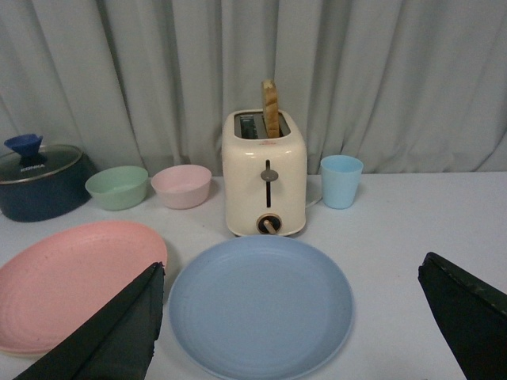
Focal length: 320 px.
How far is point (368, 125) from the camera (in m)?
0.651
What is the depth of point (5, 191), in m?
0.557
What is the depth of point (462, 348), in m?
0.080
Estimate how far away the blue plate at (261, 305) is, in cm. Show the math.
True size ~ 22.7 cm
Edges: (168, 307), (352, 307)
Apparent size = 352 - 168 = 184 px
Distance from the camera = focal length * true size / apparent size = 320 * 22.7 / 184 = 39.5 cm
